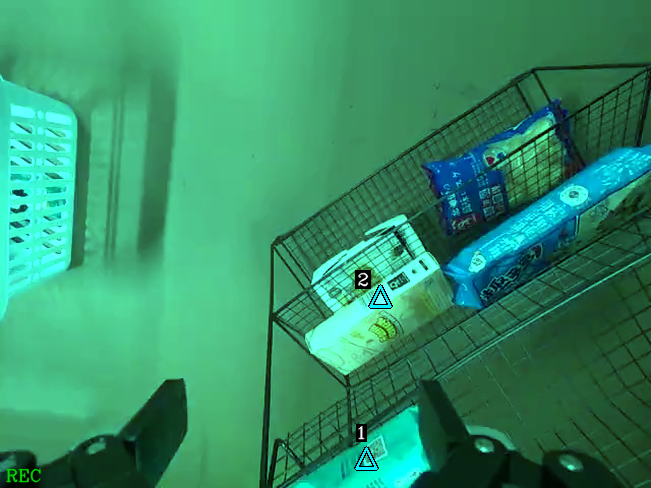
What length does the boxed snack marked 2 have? roughly 15.1 centimeters
